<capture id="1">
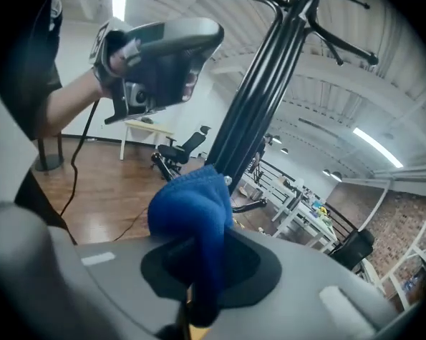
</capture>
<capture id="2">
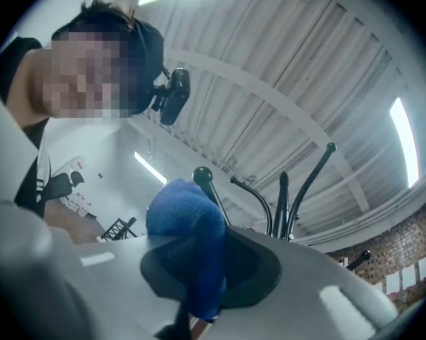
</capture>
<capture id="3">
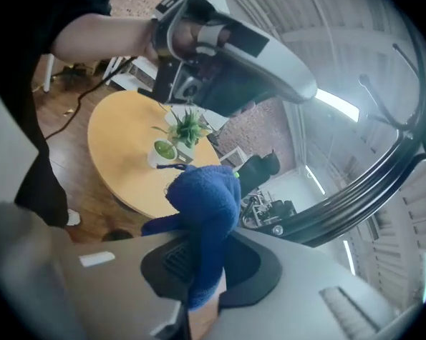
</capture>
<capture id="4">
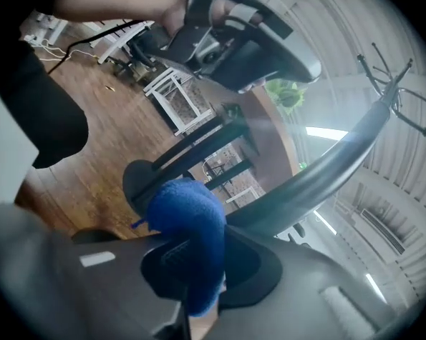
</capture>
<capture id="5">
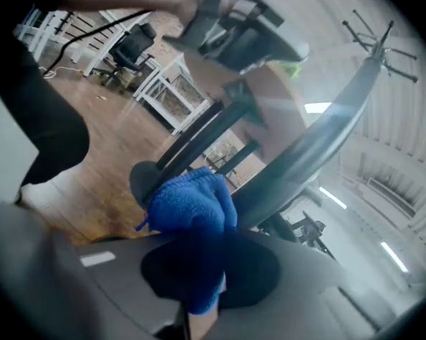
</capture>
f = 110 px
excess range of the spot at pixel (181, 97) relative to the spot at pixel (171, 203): 1.58 m.
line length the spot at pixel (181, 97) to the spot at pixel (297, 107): 2.00 m.
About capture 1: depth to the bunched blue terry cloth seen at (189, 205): 0.08 m.
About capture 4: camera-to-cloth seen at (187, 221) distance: 0.09 m.
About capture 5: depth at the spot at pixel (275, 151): 0.54 m.
